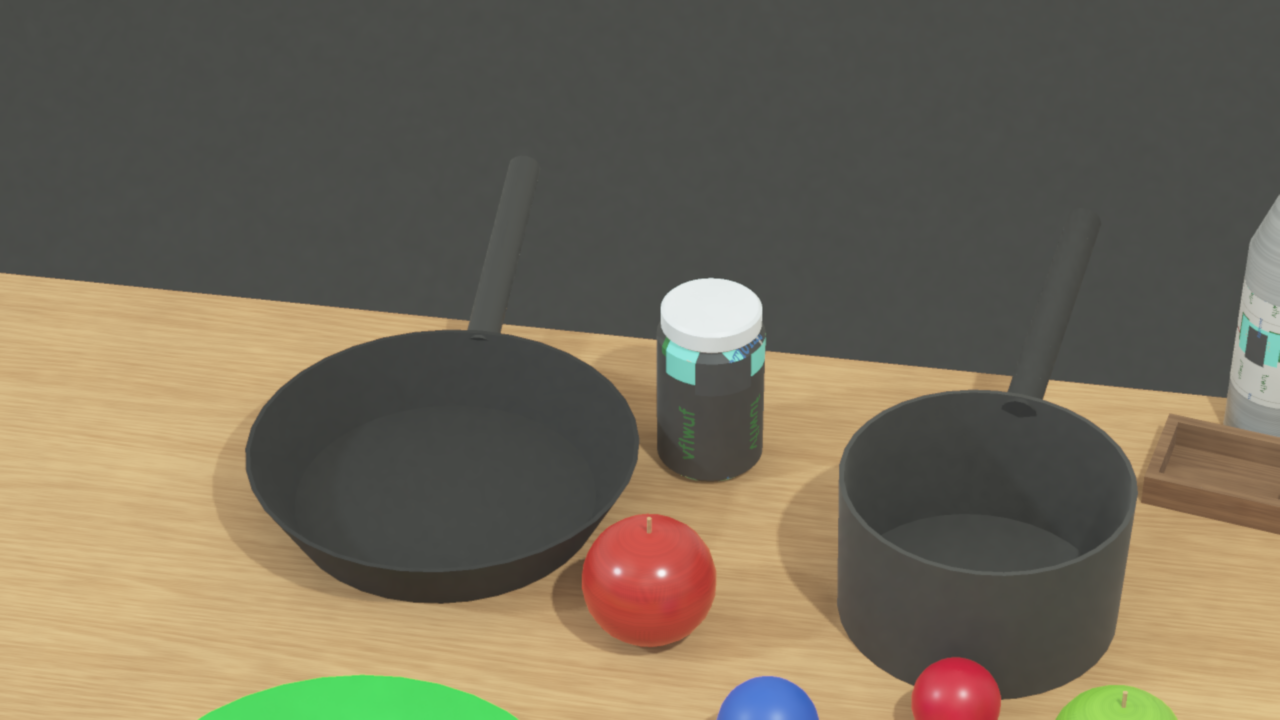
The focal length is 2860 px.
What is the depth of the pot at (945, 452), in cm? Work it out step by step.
True size: about 16.3 cm
Edges: (843, 451), (1125, 455)
Apparent size = sqrt((1125 - 843)^2 + (455 - 451)^2) = 282 px
Distance = focal length * true size / apparent size = 2860 * 16.3 / 282 = 165.3 cm
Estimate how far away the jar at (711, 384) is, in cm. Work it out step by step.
True size: about 12.6 cm
Edges: (711, 279), (711, 481)
Apparent size = 481 - 279 = 202 px
Distance = focal length * true size / apparent size = 2860 * 12.6 / 202 = 178.4 cm
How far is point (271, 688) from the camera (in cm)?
160.1
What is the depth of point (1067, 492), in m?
1.711
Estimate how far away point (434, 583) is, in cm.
166.2
